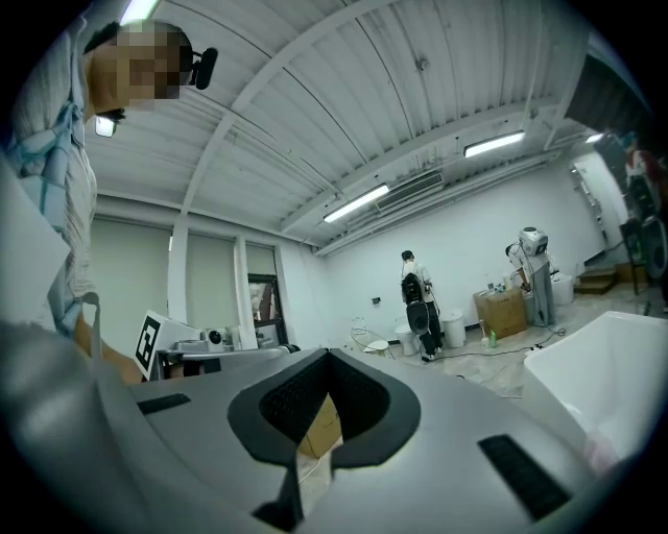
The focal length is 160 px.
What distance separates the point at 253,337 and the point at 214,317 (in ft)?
2.069

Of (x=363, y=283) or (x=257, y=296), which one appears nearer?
(x=257, y=296)

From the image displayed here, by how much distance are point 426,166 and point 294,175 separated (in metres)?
2.139

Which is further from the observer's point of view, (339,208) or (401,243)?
(401,243)

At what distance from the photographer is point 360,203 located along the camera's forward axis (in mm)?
2406

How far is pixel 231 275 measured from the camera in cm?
230.2

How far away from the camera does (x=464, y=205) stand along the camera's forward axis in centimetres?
248.1

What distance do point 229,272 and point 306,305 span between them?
1.600 meters

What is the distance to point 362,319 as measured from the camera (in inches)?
131.67

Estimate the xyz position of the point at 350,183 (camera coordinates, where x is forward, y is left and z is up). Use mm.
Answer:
(2115, -300, 1312)

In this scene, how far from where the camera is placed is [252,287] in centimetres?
268.7

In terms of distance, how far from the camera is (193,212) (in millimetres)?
1754

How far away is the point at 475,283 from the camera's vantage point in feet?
7.681

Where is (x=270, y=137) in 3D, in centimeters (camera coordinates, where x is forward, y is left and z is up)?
(118.6, 56.6, 130.3)

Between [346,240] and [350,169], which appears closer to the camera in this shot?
[350,169]

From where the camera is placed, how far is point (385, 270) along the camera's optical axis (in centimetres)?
337.9

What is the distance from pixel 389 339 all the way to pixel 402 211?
2.703 meters
